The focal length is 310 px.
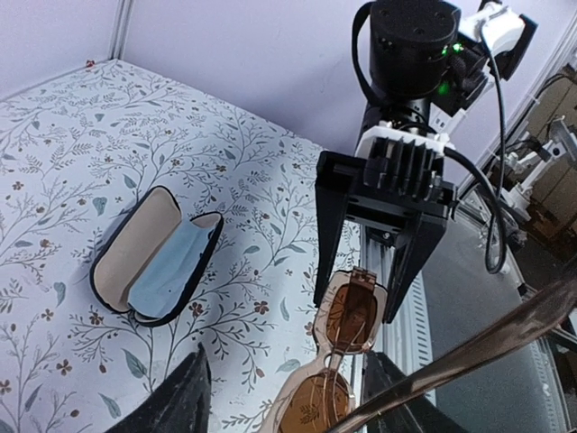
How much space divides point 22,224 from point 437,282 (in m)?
0.630

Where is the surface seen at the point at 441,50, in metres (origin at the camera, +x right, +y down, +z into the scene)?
(0.097, -0.100, 0.157)

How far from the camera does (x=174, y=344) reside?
10.21 inches

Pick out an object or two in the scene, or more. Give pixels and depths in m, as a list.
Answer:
- open black hard case (154, 257): 0.298 m

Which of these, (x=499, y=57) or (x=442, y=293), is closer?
(x=499, y=57)

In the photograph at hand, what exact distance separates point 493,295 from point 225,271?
56.9cm

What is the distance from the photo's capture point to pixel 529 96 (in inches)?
21.27

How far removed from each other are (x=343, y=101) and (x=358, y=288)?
22.43 inches

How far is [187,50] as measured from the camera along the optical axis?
2.216 feet

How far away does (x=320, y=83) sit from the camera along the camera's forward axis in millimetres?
660

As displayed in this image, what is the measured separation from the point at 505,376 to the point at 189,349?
503 mm

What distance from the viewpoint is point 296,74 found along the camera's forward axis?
0.660m

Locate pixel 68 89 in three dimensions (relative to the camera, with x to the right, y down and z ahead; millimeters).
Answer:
(-442, -248, 483)

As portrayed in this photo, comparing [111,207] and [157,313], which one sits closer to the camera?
[157,313]

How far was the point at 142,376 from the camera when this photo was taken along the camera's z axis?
22.3 centimetres

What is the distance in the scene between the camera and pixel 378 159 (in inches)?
4.91

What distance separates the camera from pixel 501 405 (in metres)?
0.331

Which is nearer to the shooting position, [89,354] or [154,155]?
[89,354]
